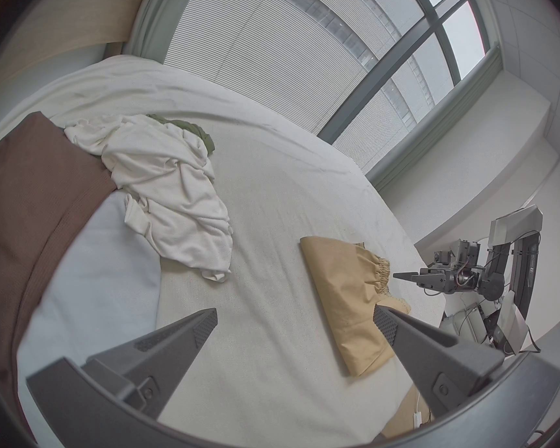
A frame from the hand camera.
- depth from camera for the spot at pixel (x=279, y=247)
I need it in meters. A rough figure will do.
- The spot at pixel (x=279, y=247) sits 0.29m from the camera.
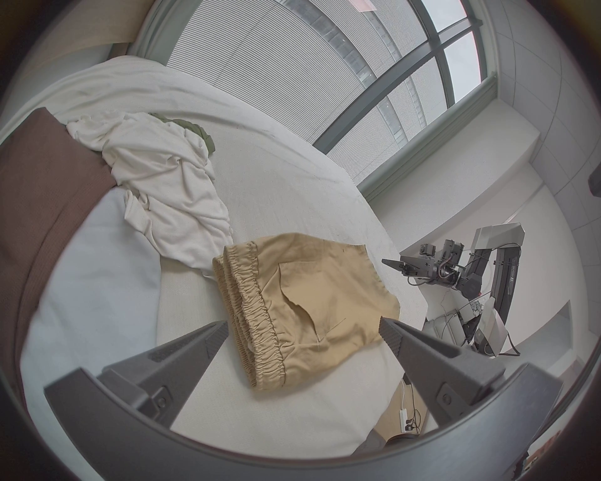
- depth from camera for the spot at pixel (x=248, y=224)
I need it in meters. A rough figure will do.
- The spot at pixel (x=248, y=224) sits 0.27m from the camera.
